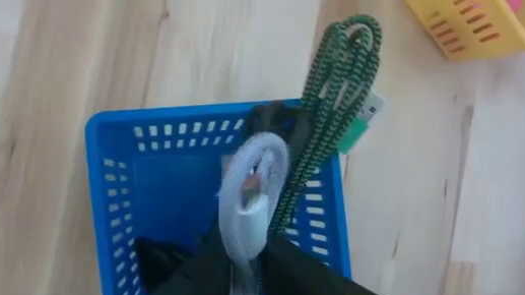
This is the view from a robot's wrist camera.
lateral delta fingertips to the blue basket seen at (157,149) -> Estimate: 0.042 metres to the left.
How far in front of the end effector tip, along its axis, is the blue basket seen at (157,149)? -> Around 0.085 metres to go.
